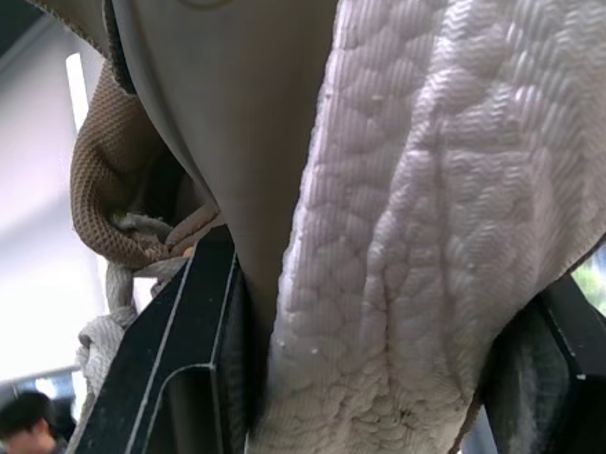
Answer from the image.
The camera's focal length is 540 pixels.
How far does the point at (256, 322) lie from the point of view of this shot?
Approx. 3.0 inches
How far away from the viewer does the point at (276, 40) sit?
Approx. 2.5 inches
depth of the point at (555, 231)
Approx. 2.5 inches
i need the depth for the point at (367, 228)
Approx. 2.5 inches
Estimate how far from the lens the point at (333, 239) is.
Approx. 2.5 inches
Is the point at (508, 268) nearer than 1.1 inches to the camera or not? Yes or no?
No
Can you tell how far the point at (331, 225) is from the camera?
Approx. 2.5 inches
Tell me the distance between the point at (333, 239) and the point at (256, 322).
Approx. 0.8 inches
